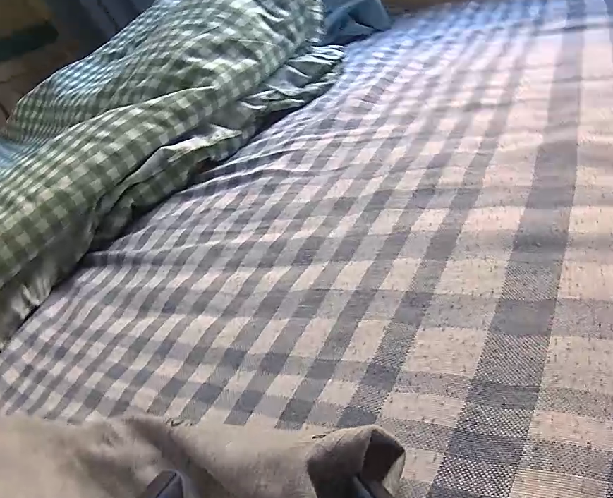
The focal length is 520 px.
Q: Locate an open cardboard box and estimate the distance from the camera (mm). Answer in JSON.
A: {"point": null, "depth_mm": null}
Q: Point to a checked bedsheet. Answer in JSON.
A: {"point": [542, 223]}
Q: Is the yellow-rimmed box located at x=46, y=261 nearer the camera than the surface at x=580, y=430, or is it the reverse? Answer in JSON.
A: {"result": null}
